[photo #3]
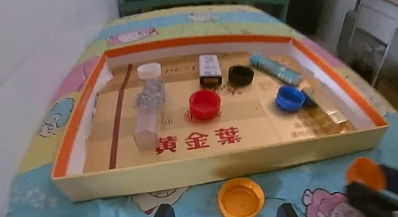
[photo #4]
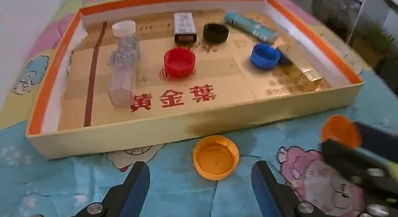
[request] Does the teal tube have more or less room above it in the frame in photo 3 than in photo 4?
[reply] More
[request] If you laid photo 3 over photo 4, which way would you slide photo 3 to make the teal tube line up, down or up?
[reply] Up
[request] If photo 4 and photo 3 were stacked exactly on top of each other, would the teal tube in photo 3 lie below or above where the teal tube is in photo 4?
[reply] Below
